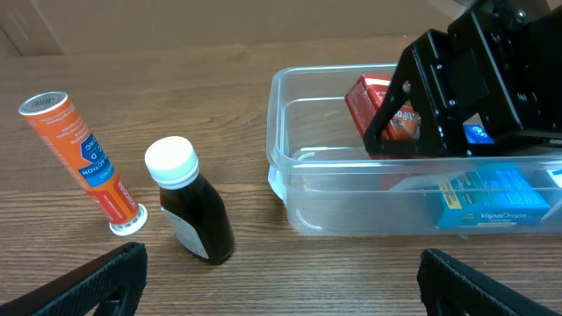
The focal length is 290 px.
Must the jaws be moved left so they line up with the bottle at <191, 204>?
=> Yes.
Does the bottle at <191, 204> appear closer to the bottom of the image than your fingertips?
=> No.
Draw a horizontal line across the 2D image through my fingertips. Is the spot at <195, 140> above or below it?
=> Above.
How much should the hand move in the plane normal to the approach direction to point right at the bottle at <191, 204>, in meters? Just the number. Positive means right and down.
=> (-0.060, 0.039)
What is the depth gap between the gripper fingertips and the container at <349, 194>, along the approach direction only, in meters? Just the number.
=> 0.105
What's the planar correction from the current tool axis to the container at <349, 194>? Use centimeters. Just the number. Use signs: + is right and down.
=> (5.0, 4.3)
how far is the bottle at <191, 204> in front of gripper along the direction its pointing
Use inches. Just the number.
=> 3.4
